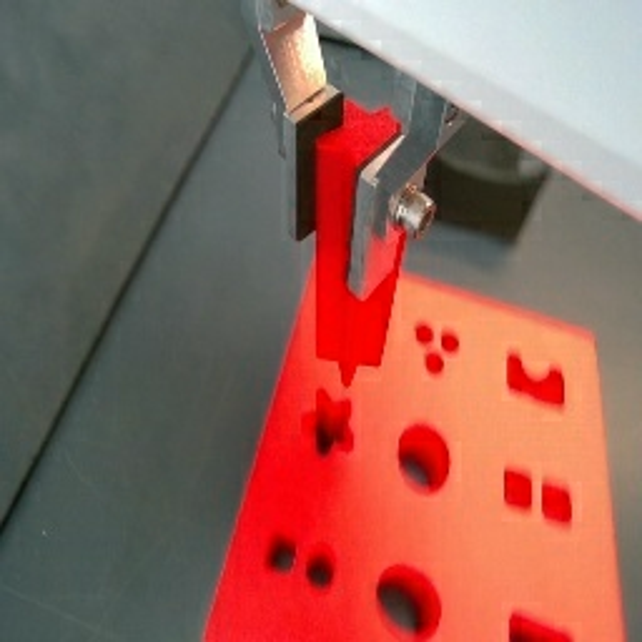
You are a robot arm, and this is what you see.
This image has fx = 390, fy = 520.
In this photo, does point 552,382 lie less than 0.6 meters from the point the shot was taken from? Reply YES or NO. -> YES
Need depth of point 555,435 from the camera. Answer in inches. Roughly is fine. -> The depth is 11 inches.
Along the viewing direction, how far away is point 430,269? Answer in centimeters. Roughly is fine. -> The camera is 40 centimeters from point 430,269.
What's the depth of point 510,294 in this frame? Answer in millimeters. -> It's roughly 384 millimeters from the lens.
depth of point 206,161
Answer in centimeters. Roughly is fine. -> 46 centimeters or so.
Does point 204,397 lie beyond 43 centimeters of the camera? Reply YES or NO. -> NO
